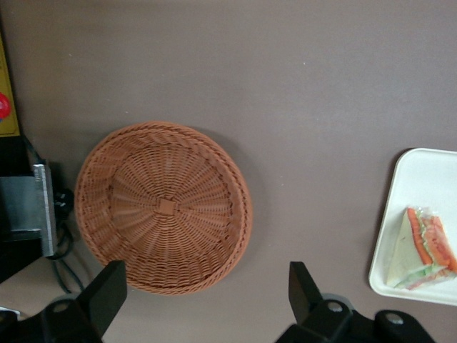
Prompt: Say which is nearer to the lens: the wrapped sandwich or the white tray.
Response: Of the wrapped sandwich and the white tray, the camera is closer to the wrapped sandwich.

